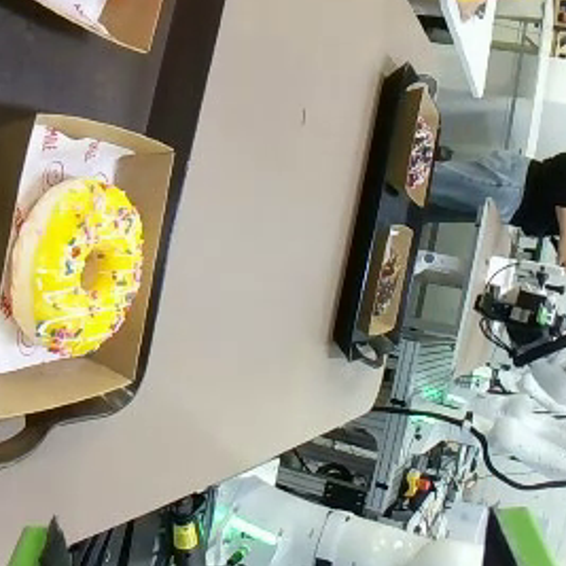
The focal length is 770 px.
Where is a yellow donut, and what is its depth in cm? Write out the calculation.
Pixel: (79, 242)
Edge pixels: (75, 179), (75, 355)
Span in pixels = 355 - 179 = 176 px
Physical span ≈ 9.3 cm
Depth = focal length × physical span / span in pixels = 770 × 9.3 / 176 = 40.7 cm
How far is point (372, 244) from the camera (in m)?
0.936
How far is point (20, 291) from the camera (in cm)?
35.2
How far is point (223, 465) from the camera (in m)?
0.701
